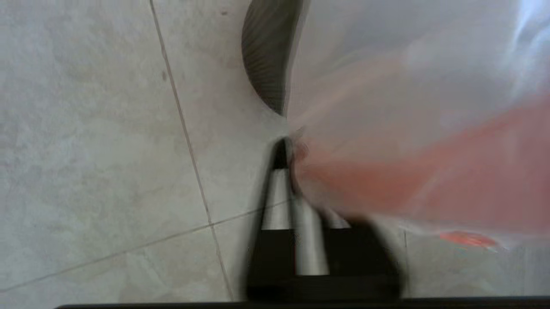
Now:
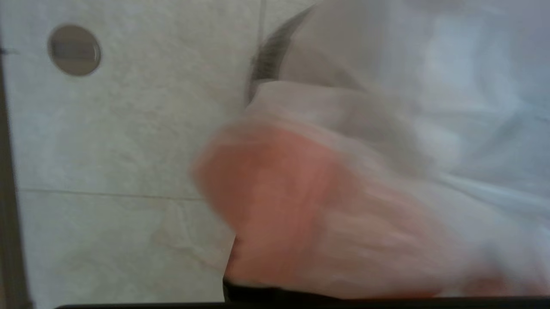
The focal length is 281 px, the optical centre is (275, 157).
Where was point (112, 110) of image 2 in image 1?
[16, 181]
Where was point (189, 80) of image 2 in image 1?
[99, 118]
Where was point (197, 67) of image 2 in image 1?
[102, 101]
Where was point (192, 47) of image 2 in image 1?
[88, 81]
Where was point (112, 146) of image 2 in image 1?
[33, 221]
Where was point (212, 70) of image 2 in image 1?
[121, 100]
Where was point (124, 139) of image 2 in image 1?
[45, 208]
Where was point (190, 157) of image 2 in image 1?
[132, 200]
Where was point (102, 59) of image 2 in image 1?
out of view
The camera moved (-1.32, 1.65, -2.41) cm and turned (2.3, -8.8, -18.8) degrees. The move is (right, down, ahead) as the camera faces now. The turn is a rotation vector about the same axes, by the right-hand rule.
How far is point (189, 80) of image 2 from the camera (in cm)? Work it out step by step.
Same point in image 1: (99, 118)
Lens distortion: small
Without the rotation = (99, 118) rotated by (-2.3, 8.8, 18.8) degrees = (172, 88)
Disparity in x = 172 − 189 = -17 px
Pixels from centre = 172 − 275 = -103 px
Depth = (focal length × move right − pixels from centre × move ahead) / disparity = (281 × (-1.32) − (-103) × (-2.41)) / (-17) = (-370.92 − 248.23) / (-17) = -619.15 / (-17) = 36.4 cm
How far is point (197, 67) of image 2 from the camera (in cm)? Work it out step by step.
Same point in image 1: (102, 101)
Lens distortion: small
Without the rotation = (102, 101) rotated by (-2.3, 8.8, 18.8) degrees = (180, 74)
Disparity in x = 180 − 197 = -17 px
Pixels from centre = 180 − 275 = -95 px
Depth = (focal length × move right − pixels from centre × move ahead) / disparity = (281 × (-1.32) − (-95) × (-2.41)) / (-17) = (-370.92 − 228.95) / (-17) = -599.87 / (-17) = 35.3 cm
